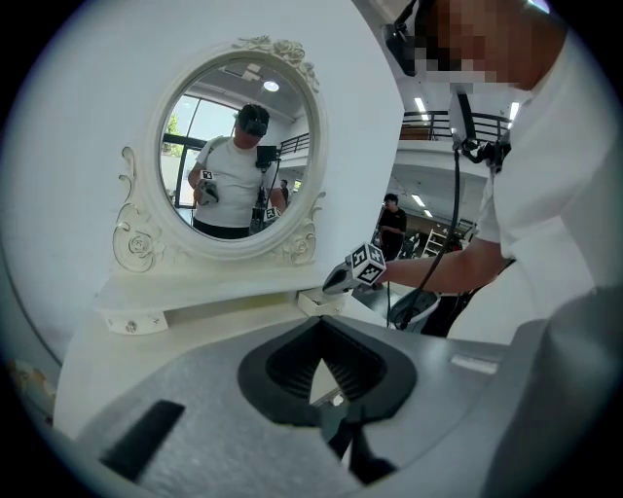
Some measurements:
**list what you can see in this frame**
A white vanity with a mirror and small drawers, a person in a white T-shirt holding a gripper, someone in dark clothes in the background, and a black-jawed gripper up front.

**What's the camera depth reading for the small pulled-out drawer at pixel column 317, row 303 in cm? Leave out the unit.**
48.5

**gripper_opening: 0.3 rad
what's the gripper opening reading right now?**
0.3 rad

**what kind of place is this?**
It's a bright indoor space with white walls, ceiling lights and a railed upper level.

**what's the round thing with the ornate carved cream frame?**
It's a mirror mounted on the vanity.

